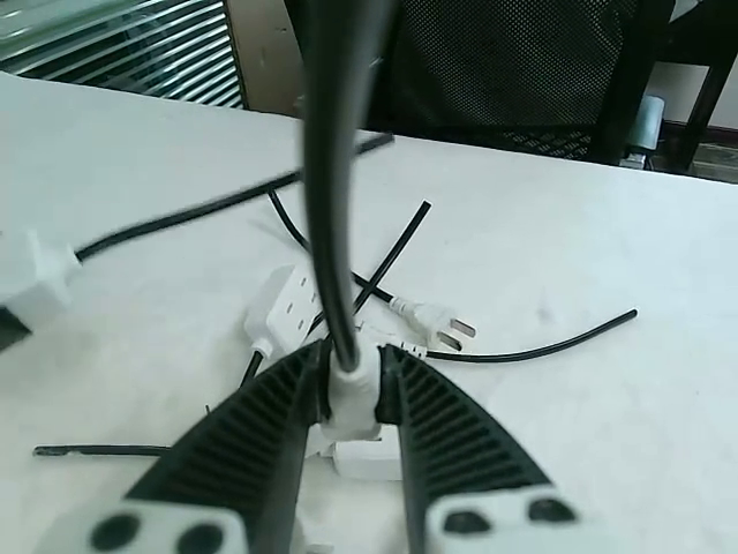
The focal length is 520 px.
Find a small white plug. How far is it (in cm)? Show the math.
Pixel: (436, 323)
Endpoints: (401, 297), (462, 346)
Span in pixels = sqrt((462 - 401)^2 + (346 - 297)^2) = 78 px
Physical span: about 4.7 cm
Depth = focal length * physical span / span in pixels = 520 * 4.7 / 78 = 31.3 cm
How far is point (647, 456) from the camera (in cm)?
23.2
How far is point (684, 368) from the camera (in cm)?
26.8
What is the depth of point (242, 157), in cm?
45.0
